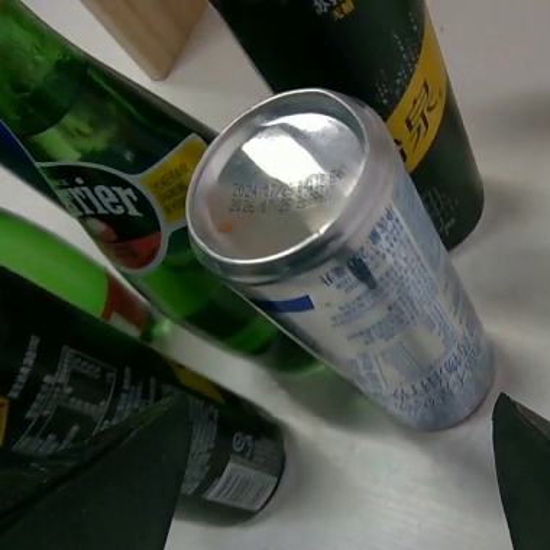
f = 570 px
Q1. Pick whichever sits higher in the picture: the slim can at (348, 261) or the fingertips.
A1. The slim can at (348, 261) is higher in the picture.

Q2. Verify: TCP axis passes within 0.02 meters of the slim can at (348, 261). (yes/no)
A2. No.

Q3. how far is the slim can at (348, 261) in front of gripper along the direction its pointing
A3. 1.3 centimeters along the approach axis.

